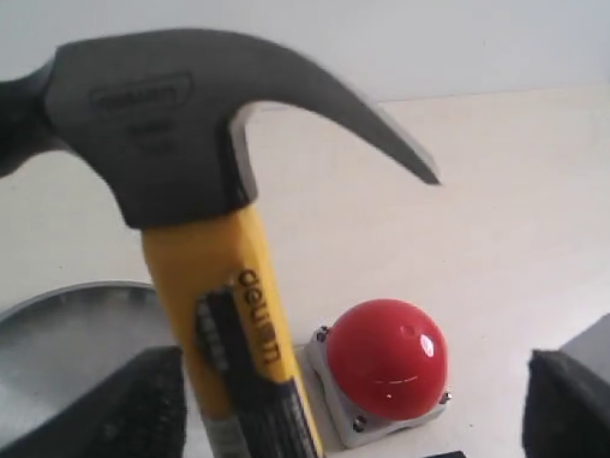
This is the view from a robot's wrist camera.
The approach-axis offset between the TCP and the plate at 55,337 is 241 millimetres.
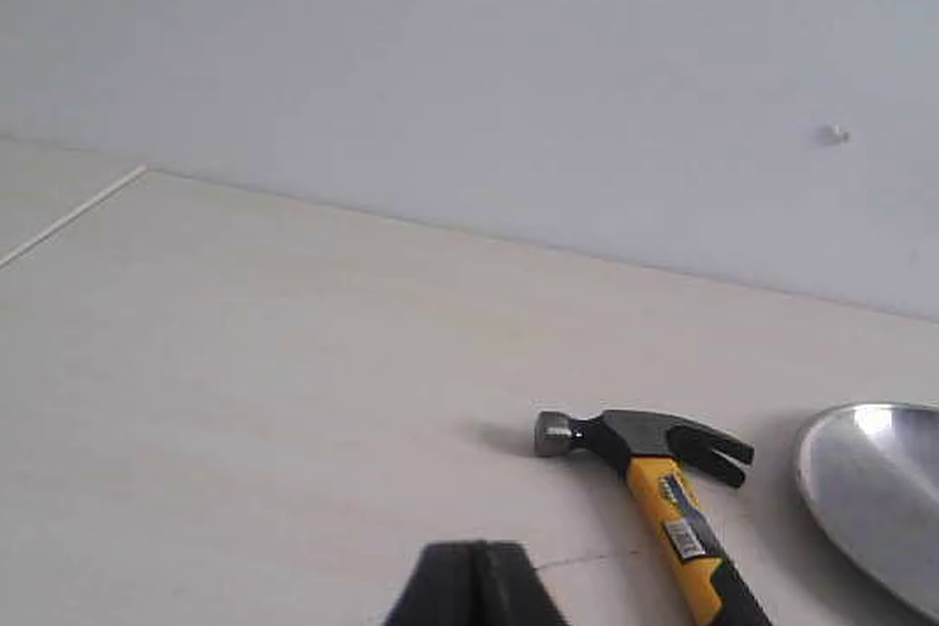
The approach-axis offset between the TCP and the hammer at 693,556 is 229 millimetres.
